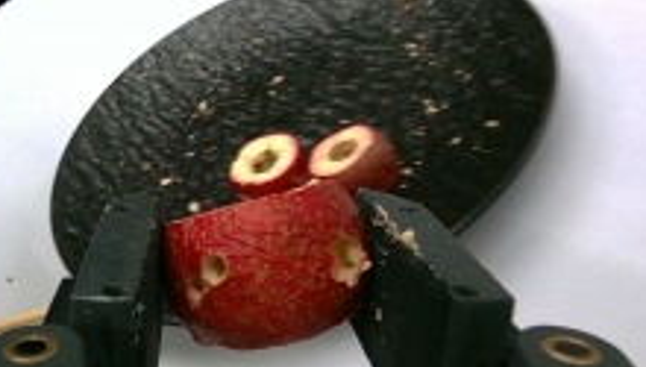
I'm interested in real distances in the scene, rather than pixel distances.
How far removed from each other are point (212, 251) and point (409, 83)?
191 millimetres

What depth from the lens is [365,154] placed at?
0.21 m

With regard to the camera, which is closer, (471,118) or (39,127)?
(471,118)

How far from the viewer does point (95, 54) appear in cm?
40.9

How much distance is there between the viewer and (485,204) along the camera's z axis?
0.20m

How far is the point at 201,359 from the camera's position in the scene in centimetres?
21.4

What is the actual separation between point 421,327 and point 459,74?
18.7cm

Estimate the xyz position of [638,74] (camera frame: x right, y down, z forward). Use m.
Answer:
(0.108, -0.038, 0.247)

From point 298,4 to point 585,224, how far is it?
0.582 feet

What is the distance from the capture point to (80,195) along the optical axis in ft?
0.88

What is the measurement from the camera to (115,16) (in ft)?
1.45

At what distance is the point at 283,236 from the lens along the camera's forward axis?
8.8cm

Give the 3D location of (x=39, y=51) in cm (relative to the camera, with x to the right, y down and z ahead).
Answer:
(-21.0, -9.9, 44.7)

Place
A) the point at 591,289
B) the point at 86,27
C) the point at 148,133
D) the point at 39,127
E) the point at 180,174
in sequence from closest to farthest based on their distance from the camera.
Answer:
1. the point at 591,289
2. the point at 180,174
3. the point at 148,133
4. the point at 39,127
5. the point at 86,27

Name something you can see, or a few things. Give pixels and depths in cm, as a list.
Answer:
- plate (406, 54): 27.6 cm

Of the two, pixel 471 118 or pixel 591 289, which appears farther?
pixel 471 118

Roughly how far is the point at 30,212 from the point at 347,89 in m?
0.17

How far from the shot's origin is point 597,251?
0.20 m
